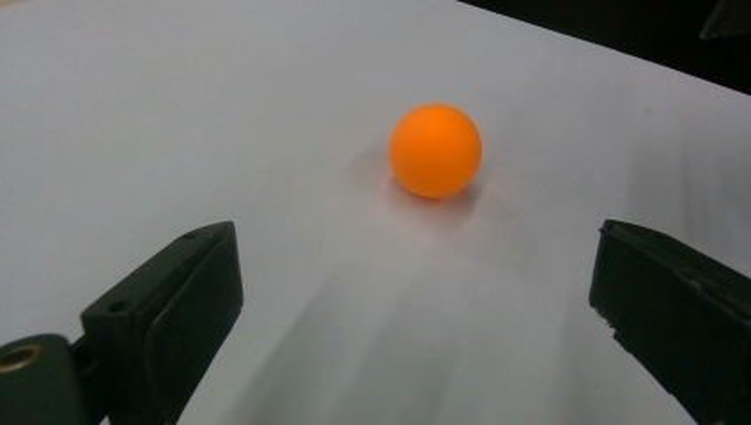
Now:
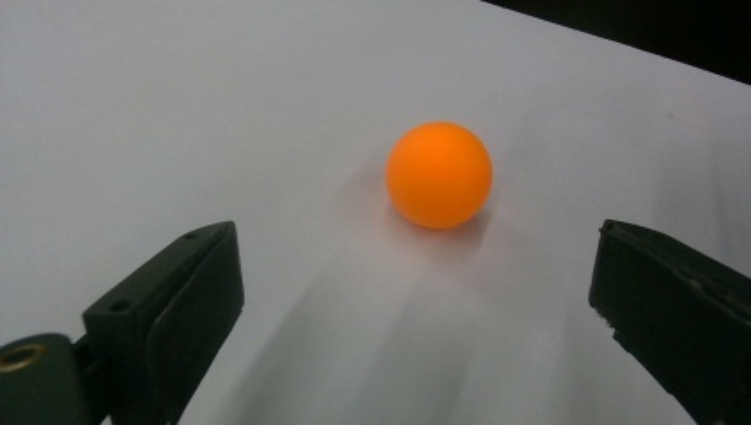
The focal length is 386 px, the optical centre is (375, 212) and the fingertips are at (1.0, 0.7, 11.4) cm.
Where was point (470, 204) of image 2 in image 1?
[462, 176]
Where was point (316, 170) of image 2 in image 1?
[324, 152]
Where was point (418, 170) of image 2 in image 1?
[418, 145]
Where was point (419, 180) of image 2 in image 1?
[418, 153]
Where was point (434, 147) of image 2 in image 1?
[431, 125]
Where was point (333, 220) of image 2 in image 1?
[341, 194]
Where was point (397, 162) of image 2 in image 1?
[399, 139]
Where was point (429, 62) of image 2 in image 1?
[427, 60]
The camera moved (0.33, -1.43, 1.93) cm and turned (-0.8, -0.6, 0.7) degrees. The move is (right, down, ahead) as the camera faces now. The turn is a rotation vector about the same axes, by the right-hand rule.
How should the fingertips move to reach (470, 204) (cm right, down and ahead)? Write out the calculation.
Same point in image 1: (462, 176)
Lens distortion: small
Corrected for the turn = (462, 176) rotated by (0.8, 0.6, -0.7) degrees = (466, 169)
Parallax in y = 169 - 204 = -35 px
Pixels from centre = 169 - 212 = -43 px
Depth = (focal length * move down - pixels from centre * move ahead) / parallax = (386 * (-1.43) - (-43) * 1.93) / (-35) = (-551.98 - (-82.99)) / (-35) = -468.99 / (-35) = 13.4 cm
Right of the camera = (x - centre x) * depth / focal length = (470 - 375) * 13.4 / 386 = 3.3 cm
Down from the camera = (y - centre y) * depth / focal length = (204 - 212) * 13.4 / 386 = -0.3 cm
From the fingertips = (right, down, depth) - fingertips = (3.3, -0.3, 13.4) - (1.0, 0.7, 11.4) = (2.3, -1.0, 2.0) cm
Between the fingers? no
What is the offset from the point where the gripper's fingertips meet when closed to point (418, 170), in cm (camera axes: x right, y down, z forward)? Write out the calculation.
Same point in image 1: (418, 145)
Lens distortion: small
Corrected for the turn = (418, 145) rotated by (0.8, 0.6, -0.7) degrees = (421, 139)
Parallax in y = 139 - 170 = -31 px
Pixels from centre = 139 - 212 = -73 px
Depth = (focal length * move down - pixels from centre * move ahead) / parallax = (386 * (-1.43) - (-73) * 1.93) / (-31) = (-551.98 - (-140.89)) / (-31) = -411.09 / (-31) = 13.3 cm
Right of the camera = (x - centre x) * depth / focal length = (418 - 375) * 13.3 / 386 = 1.5 cm
Down from the camera = (y - centre y) * depth / focal length = (170 - 212) * 13.3 / 386 = -1.4 cm
From the fingertips = (right, down, depth) - fingertips = (1.5, -1.4, 13.3) - (1.0, 0.7, 11.4) = (0.5, -2.1, 1.9) cm
Between the fingers? no
